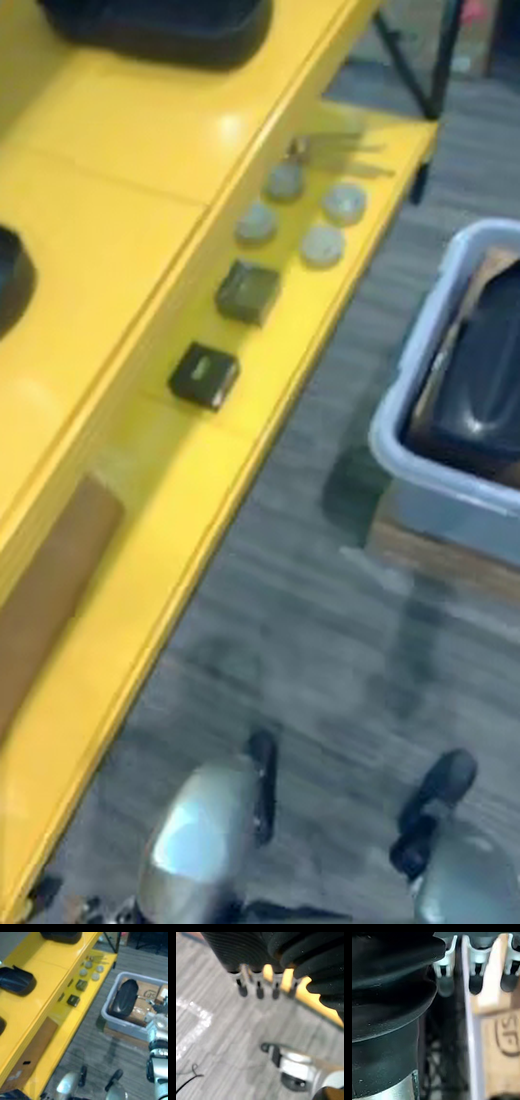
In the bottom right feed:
Please determine how far apart the point at <397, 1064> and the point at <481, 943> are. Give it in m.
0.093

Tell which is farther away: the point at <481, 943> or the point at <355, 954>.
point at <481, 943>

How far from the camera would you say the point at <391, 1030> is in m?
0.066

Taking the point at <371, 980> as the closer one, how much farther is the point at <375, 1064> in m?
0.020

what depth is the point at <368, 1043> at
Give it in m.
0.069

what depth is the point at <397, 1064> at
Give it in m.
0.079

